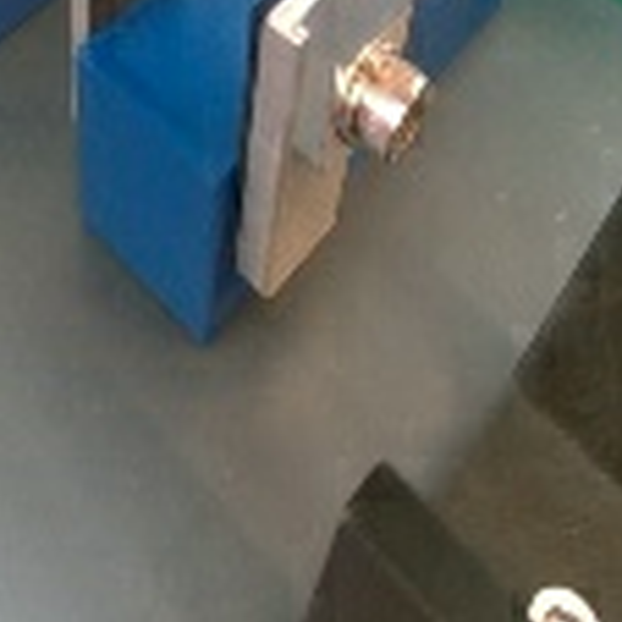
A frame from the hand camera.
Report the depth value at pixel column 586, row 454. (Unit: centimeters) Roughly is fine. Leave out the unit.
14

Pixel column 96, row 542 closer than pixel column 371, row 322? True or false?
true

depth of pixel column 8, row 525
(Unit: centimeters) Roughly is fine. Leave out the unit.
13

